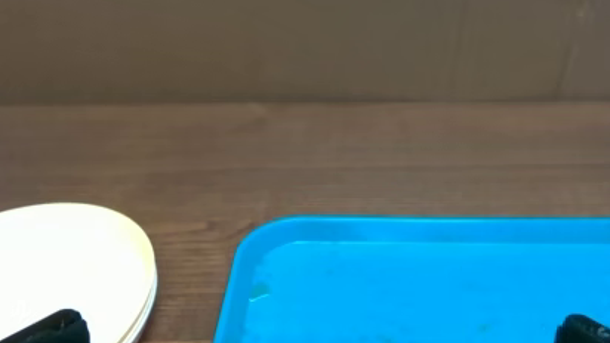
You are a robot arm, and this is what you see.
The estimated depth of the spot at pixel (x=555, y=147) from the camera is 50cm.
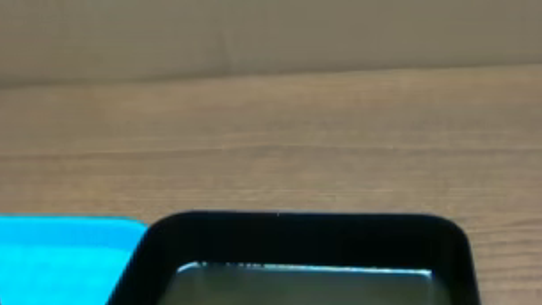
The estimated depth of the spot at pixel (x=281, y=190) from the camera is 45cm.
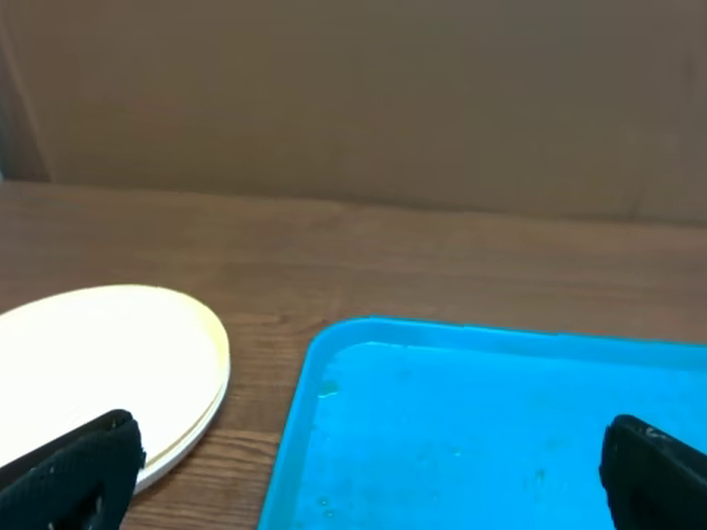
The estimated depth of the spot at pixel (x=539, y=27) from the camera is 49cm.
